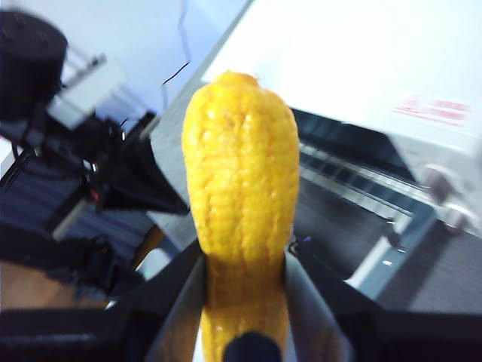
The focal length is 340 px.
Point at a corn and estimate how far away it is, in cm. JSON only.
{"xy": [239, 188], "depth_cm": 10.3}
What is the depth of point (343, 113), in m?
0.291
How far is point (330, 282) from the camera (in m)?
0.095
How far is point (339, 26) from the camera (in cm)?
35.1
